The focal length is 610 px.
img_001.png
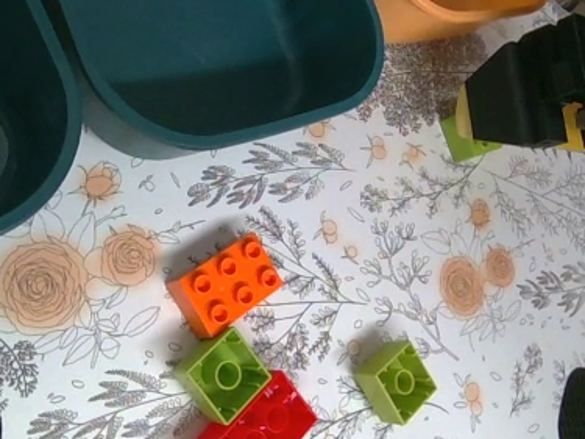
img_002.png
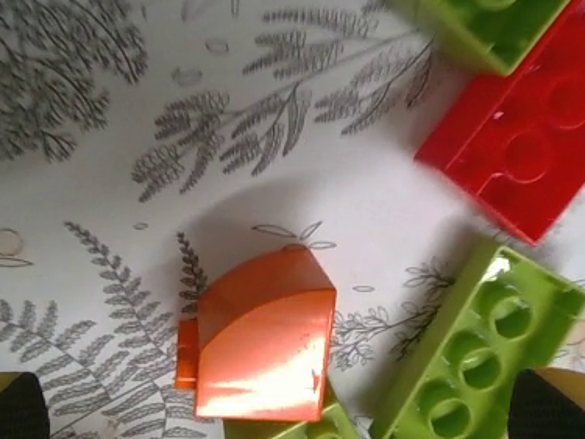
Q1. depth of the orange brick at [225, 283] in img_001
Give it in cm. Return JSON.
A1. {"estimate_cm": 29.5}

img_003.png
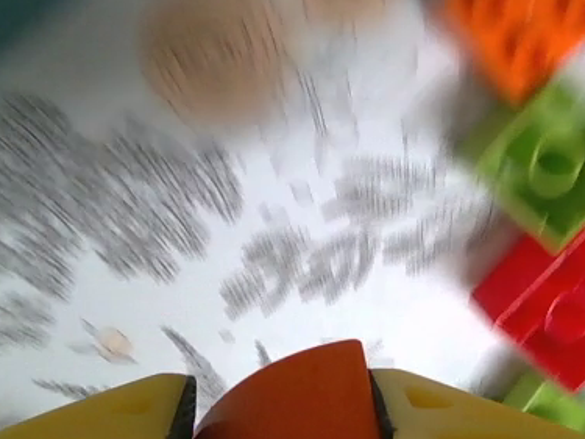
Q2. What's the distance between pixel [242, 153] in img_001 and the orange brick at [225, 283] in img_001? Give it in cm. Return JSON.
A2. {"estimate_cm": 7.9}

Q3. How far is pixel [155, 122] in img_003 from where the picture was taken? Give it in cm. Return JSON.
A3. {"estimate_cm": 16.8}

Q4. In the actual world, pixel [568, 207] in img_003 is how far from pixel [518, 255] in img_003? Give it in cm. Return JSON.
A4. {"estimate_cm": 2.2}

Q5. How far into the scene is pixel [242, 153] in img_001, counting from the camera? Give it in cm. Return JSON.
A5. {"estimate_cm": 33.7}

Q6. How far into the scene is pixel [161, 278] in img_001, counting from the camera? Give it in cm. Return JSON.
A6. {"estimate_cm": 29.9}

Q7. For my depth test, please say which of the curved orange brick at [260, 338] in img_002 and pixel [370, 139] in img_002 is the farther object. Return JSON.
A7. {"estimate": "pixel [370, 139] in img_002"}

